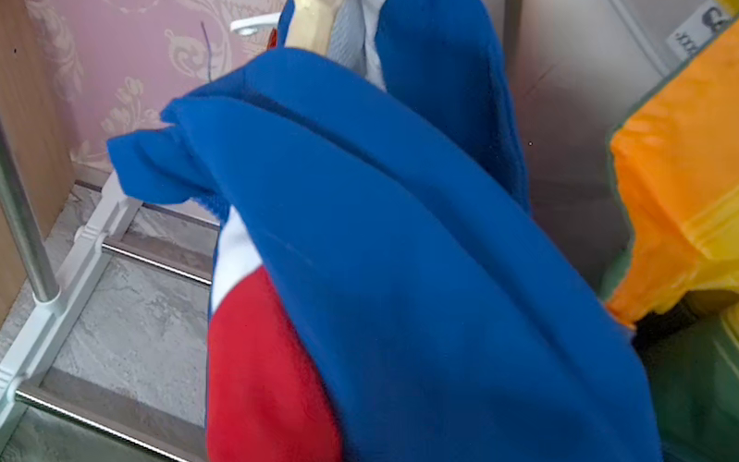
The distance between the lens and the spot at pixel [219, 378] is 9.4 cm.
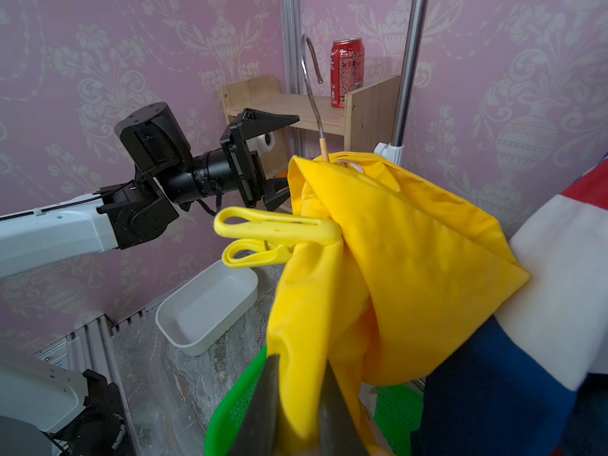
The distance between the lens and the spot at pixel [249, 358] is 59.3 cm.
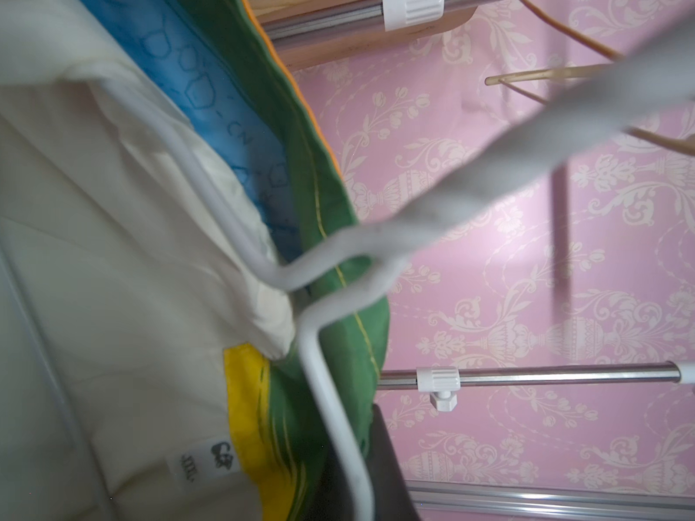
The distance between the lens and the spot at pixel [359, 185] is 54.3 cm.
